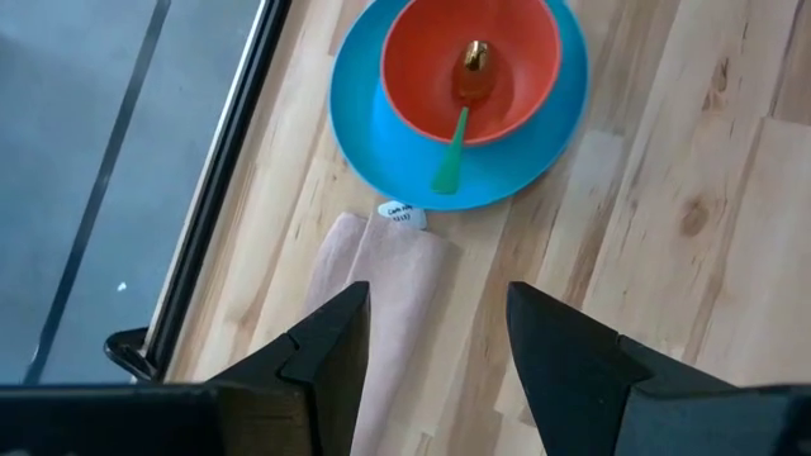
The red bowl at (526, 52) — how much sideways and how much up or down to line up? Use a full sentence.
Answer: Relative to where the gripper currently aims, the red bowl at (526, 52) lies 9.8 cm to the right and 8.2 cm up.
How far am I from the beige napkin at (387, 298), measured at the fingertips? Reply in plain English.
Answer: Straight-line range from the fingertips to the beige napkin at (387, 298): 30.8 cm.
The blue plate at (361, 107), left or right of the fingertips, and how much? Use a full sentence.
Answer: Measured sideways from the fingers, the position of the blue plate at (361, 107) is 6.2 cm to the left.
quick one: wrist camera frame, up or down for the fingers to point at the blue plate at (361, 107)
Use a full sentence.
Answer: Going by the hand-eye camera, the hand must shift toward the blue plate at (361, 107) up.
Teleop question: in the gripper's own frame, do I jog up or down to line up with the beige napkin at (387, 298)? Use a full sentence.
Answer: To aim directly at the beige napkin at (387, 298), the end effector must shift, in its own frame, down.
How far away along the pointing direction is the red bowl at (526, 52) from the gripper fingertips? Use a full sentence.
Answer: The red bowl at (526, 52) lies ahead of the gripper tips, along the gripper axis, by 31.8 cm.
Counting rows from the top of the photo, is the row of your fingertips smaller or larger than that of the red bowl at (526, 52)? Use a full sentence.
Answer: The row number is larger for the fingertips.
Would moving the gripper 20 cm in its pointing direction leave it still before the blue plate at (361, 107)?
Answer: Yes
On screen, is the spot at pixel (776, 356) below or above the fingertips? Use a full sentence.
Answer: The spot at pixel (776, 356) appears below the fingertips in the photo.
